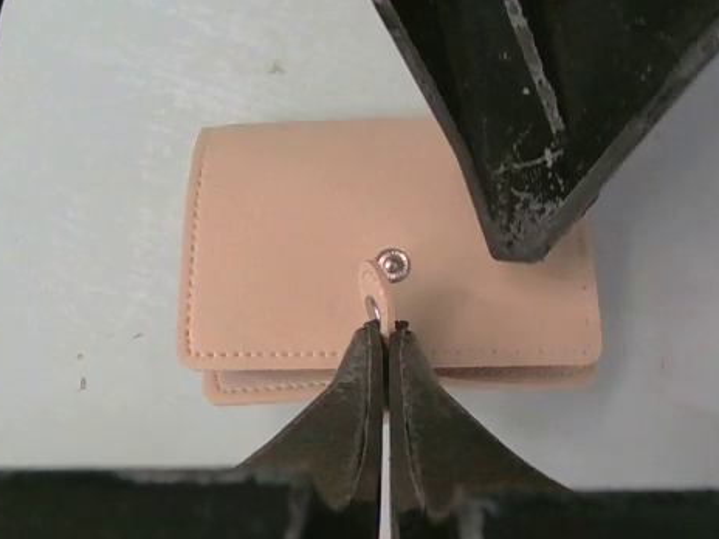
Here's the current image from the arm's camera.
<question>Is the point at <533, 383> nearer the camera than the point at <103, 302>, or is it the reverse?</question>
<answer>The point at <533, 383>.</answer>
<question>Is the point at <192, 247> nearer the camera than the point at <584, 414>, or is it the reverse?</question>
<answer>The point at <192, 247>.</answer>
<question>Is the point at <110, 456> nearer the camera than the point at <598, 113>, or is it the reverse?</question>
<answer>The point at <598, 113>.</answer>
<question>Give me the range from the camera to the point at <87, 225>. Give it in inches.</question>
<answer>8.5 inches.</answer>
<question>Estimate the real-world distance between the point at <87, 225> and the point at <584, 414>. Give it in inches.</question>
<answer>6.6 inches.</answer>
